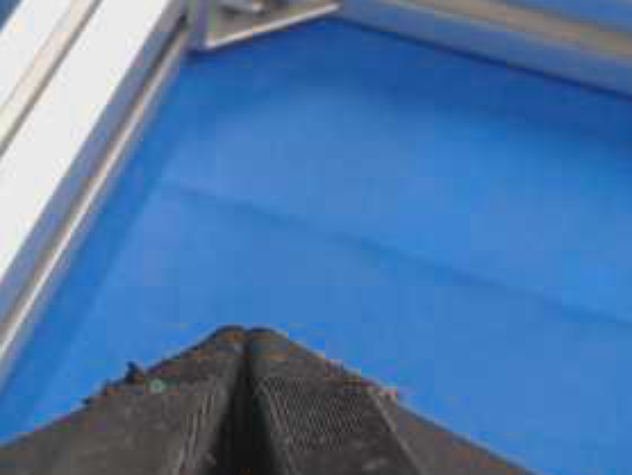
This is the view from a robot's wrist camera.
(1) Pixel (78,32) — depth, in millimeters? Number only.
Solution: 316
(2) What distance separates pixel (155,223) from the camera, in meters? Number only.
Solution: 0.306
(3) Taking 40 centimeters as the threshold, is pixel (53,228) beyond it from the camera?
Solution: no
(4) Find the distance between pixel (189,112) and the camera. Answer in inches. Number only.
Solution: 13.0
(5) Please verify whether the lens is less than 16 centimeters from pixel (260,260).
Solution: no
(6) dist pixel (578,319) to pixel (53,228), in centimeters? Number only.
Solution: 10.8
